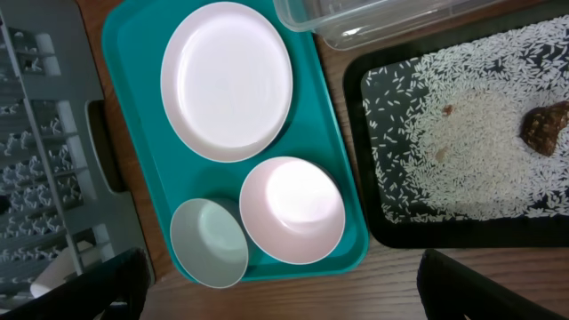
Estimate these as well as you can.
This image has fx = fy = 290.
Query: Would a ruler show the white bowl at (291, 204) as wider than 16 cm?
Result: nope
